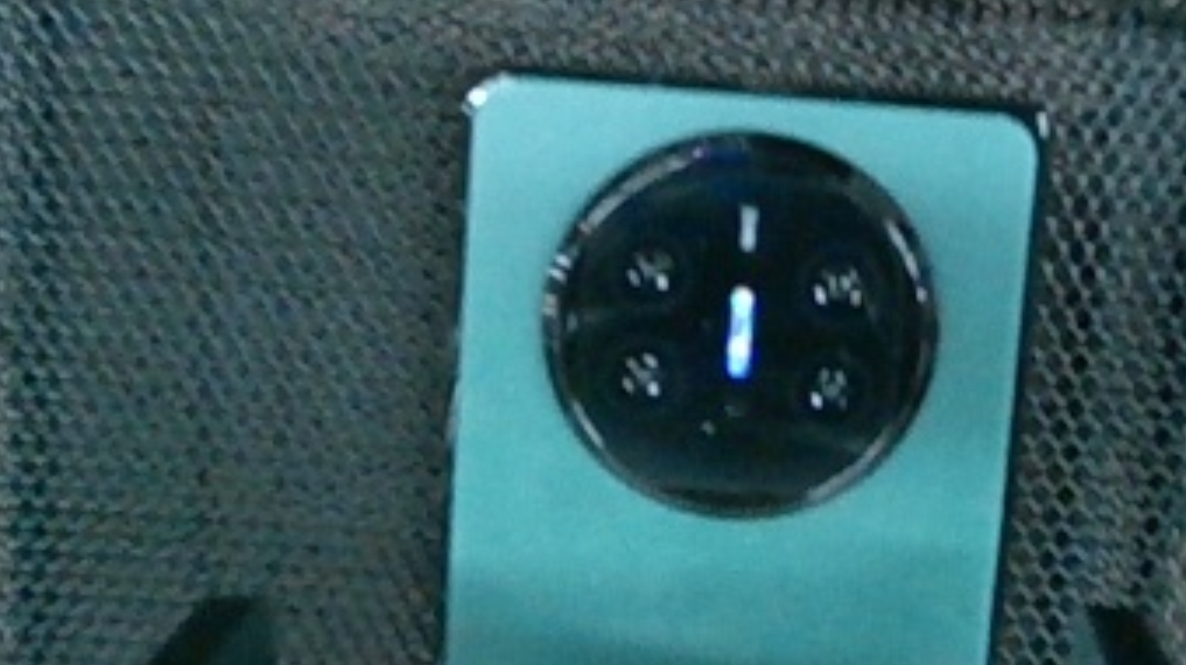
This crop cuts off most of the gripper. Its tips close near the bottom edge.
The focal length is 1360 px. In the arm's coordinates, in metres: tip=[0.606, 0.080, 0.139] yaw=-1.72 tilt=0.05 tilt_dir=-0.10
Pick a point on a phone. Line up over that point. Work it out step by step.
Phone: at (715, 526)
Where the gripper would land: (687, 629)
Gap right in the picture ≈ 0.004 m
Gap up in the picture ≈ 0.013 m
Picture right, in the arm's axes = (cos(yaw), sin(yaw)) = (cos(-1.72), sin(-1.72)) = (-0.149, -0.989)
Picture up, in the arm's axes = (-sin(yaw), cos(yaw)) = (0.989, -0.149)
Move = gap right × picture right + gap up × picture up = 0.004 × (-0.149, -0.989) + 0.013 × (0.989, -0.149) = (0.012, -0.006) m
New position = tip + move = (0.606, 0.080) + (0.012, -0.006) = (0.618, 0.074) m
Length of the move = √(0.012² + (-0.006)²) = 0.013 m
Lined up to begin with (within 0.02 m)? 0.013 < 0.02, so yes
